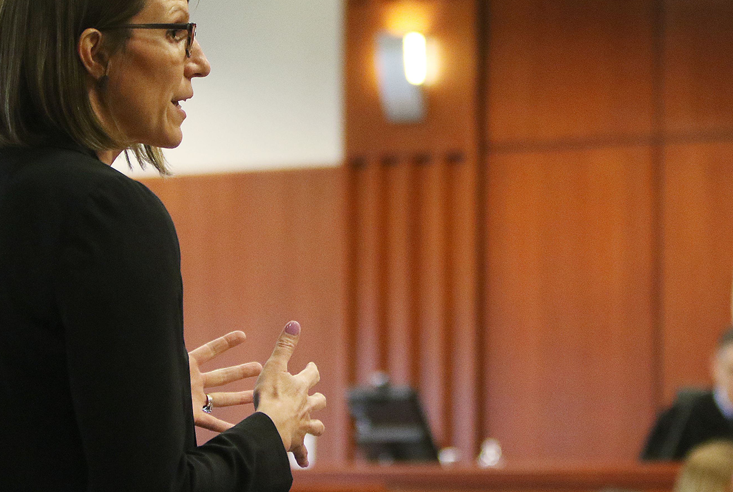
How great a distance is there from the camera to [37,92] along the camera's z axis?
6.50 feet

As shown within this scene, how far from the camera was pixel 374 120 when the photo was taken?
13.4 meters

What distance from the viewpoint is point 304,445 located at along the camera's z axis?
7.08 feet

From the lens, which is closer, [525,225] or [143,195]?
[143,195]

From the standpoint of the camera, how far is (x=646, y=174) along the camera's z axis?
12663 millimetres

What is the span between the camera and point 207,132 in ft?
45.8

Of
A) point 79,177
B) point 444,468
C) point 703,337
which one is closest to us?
point 79,177

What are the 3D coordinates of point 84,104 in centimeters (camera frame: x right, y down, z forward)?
(-24, -12, 201)

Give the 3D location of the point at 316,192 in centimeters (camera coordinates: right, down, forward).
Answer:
(-28, -31, 1361)

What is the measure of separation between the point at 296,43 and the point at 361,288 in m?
1.48

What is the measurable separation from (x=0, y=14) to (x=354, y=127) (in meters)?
11.4

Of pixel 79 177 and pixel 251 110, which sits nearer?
pixel 79 177

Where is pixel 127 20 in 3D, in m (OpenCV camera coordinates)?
(-0.20, -0.19, 2.04)

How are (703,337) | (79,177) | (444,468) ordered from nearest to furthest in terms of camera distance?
1. (79,177)
2. (444,468)
3. (703,337)

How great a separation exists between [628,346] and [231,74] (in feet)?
9.61

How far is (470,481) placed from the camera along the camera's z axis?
8.24m

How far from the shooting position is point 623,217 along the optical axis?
1268cm

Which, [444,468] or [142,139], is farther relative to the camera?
[444,468]

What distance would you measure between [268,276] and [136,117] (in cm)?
1170

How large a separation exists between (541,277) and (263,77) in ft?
6.88

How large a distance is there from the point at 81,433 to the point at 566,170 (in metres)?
11.2

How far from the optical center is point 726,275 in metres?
12.3

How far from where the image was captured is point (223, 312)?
45.4ft
